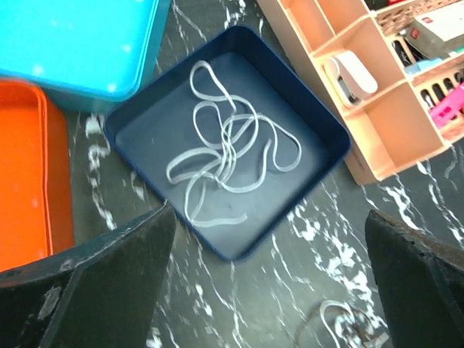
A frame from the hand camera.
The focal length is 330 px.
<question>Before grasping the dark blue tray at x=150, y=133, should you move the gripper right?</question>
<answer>no</answer>
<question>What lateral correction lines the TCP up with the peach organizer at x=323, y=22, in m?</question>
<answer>Approximately 0.060 metres to the right.</answer>
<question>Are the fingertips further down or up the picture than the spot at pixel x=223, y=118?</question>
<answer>The fingertips are further down in the picture.</answer>
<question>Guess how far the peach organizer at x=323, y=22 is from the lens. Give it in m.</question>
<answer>Estimated at 0.367 metres.</answer>
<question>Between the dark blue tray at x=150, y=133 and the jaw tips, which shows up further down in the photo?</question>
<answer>The jaw tips are further down in the photo.</answer>
